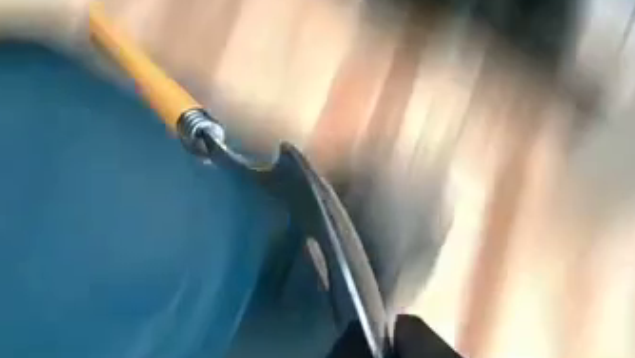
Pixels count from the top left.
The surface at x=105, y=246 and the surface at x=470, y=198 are 334 millimeters apart.
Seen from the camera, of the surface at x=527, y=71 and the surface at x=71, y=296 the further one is the surface at x=527, y=71.
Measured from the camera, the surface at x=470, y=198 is 580 millimeters away.
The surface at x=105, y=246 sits 411 millimeters from the camera.
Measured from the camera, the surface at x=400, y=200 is 543 millimeters away.
